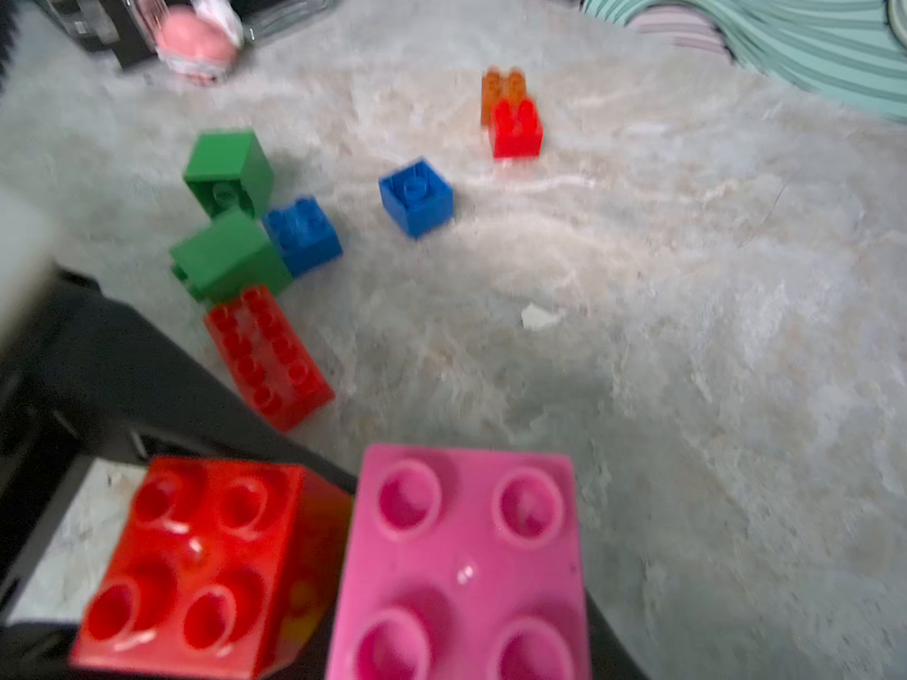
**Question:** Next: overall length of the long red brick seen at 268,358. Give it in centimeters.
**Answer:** 7.0 cm end to end.

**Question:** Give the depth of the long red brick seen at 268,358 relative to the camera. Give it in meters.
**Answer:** Estimated at 0.178 m.

